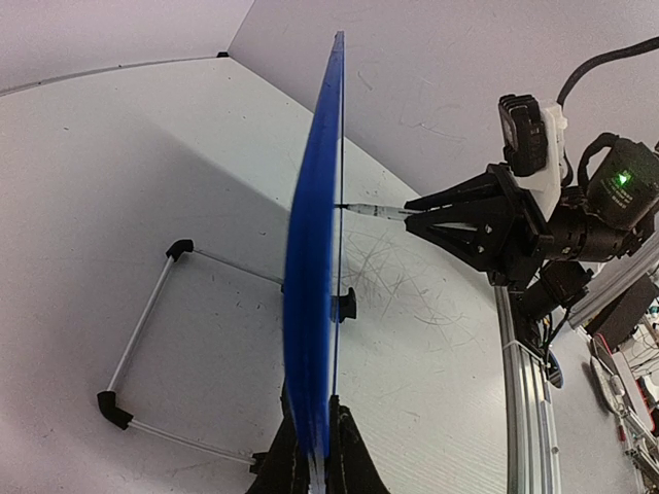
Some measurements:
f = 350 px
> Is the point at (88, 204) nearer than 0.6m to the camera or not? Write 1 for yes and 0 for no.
1
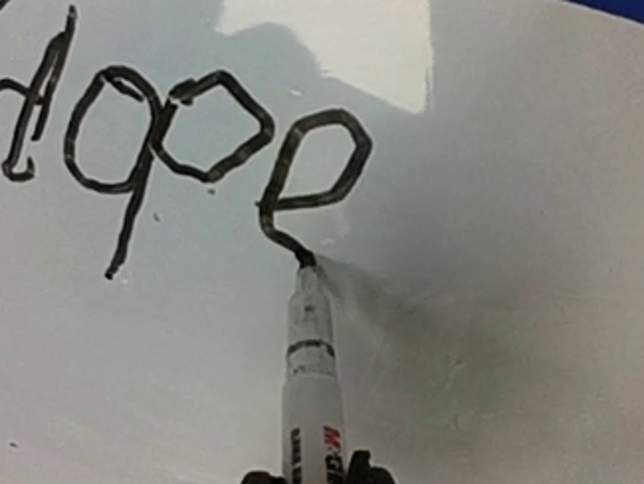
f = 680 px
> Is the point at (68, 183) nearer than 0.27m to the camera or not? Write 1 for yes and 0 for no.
1
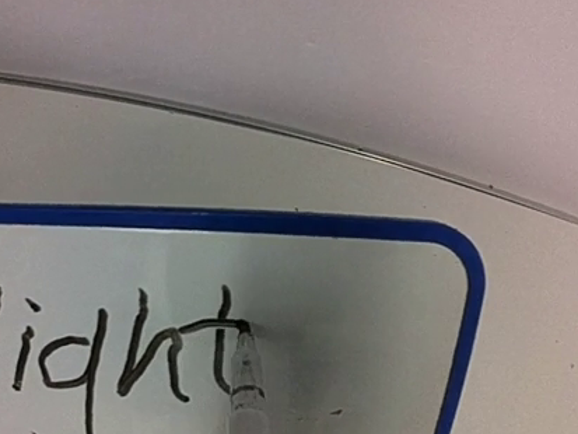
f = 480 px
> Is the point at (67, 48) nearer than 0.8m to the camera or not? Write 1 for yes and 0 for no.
1
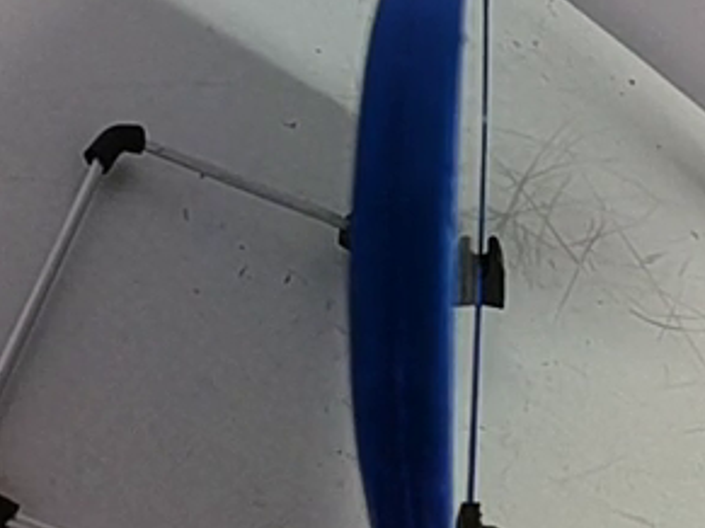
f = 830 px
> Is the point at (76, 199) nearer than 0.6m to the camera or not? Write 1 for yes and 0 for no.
1
